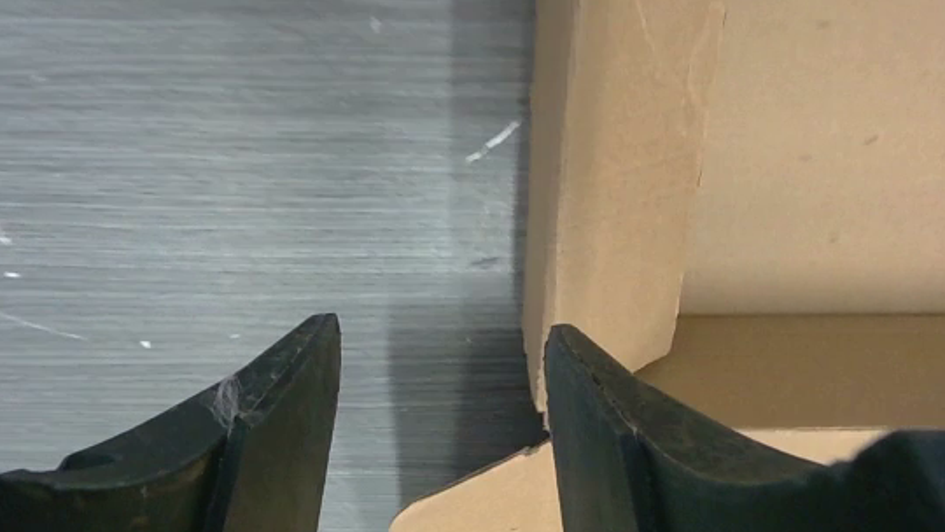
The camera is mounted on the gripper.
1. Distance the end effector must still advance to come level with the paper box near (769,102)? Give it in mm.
105
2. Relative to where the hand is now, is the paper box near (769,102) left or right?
right
